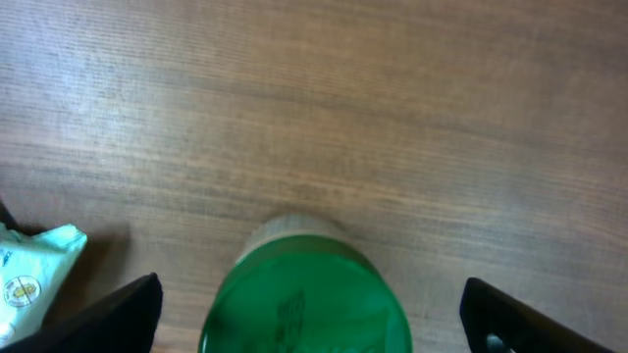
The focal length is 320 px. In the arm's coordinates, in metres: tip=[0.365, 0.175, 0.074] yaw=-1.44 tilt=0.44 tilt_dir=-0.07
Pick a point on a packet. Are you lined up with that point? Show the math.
Packet: at (37, 258)
Going straight down, the gripper lands at: (310, 292)
Offset right in the picture ≈ -0.116 m
Offset up in the picture ≈ -0.003 m
Picture right, in the arm's axes = (cos(yaw), sin(yaw)) = (cos(-1.44), sin(-1.44)) = (0.130, -0.991)
Picture up, in the arm's axes = (-sin(yaw), cos(yaw)) = (0.991, 0.130)
Move = offset right × picture right + offset up × picture up = -0.116 × (0.130, -0.991) + (-0.003) × (0.991, 0.130) = (-0.018, 0.115) m
Goal = tip + move = (0.365, 0.175) + (-0.018, 0.115) = (0.347, 0.290) m
Distance to move = √((-0.018)² + 0.115²) = 0.116 m
Lined up (within 0.02 m)? 0.116 ≥ 0.02, so no
